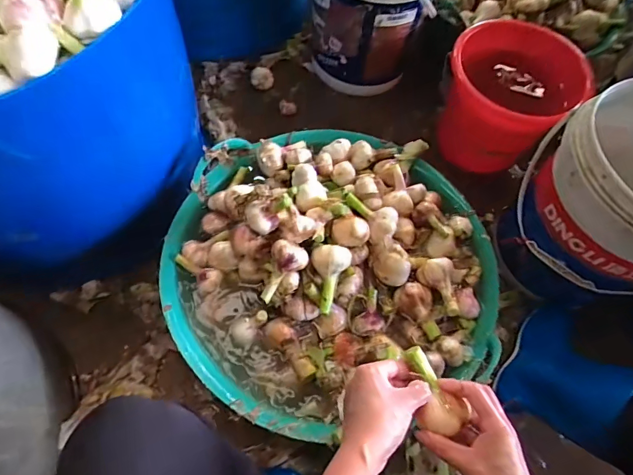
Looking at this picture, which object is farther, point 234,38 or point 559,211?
point 234,38

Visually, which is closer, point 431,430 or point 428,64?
point 431,430

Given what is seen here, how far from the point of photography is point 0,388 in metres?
0.49

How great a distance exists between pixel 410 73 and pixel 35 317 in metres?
1.00

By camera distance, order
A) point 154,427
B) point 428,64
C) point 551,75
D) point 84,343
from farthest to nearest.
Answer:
point 428,64 → point 551,75 → point 84,343 → point 154,427

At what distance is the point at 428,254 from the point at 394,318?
0.13 meters

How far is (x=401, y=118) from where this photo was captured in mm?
1042

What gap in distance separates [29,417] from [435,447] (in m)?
0.53

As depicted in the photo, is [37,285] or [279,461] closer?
[279,461]

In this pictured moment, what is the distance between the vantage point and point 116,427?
36.2 centimetres

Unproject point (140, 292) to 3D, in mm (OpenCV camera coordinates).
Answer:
(-345, 108, 769)

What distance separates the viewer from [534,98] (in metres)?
0.87

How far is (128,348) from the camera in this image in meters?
0.72

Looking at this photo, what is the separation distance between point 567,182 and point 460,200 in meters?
0.17

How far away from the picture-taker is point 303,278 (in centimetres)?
60.2

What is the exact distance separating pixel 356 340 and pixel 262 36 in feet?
2.82

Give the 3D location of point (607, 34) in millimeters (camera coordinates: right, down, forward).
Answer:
(663, -462, 890)

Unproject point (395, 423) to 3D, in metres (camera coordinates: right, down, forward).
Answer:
(0.072, 0.170, 0.357)

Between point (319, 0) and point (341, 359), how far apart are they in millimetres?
759

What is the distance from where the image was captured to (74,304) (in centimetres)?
74.1

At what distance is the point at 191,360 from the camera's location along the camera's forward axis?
0.57 m

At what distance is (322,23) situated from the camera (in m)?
0.91

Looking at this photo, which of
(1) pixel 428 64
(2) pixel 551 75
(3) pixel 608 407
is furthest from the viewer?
(1) pixel 428 64
